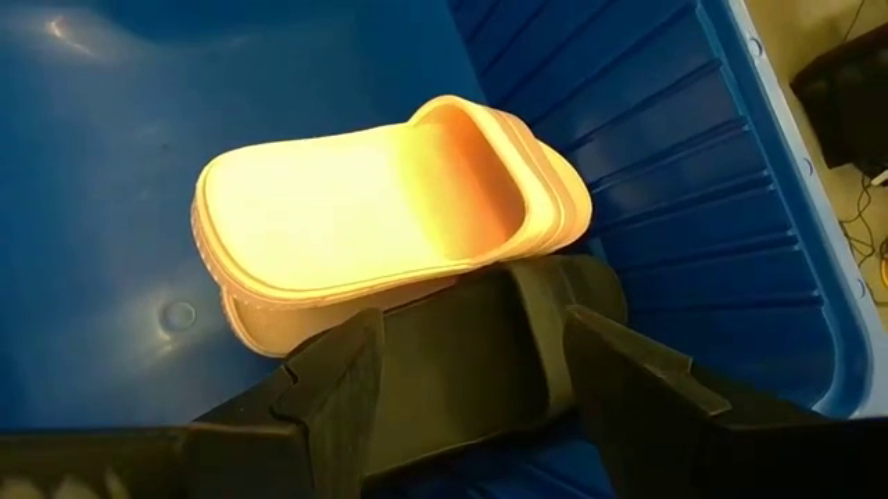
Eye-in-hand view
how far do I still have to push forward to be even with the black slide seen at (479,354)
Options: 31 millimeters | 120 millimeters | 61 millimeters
120 millimeters
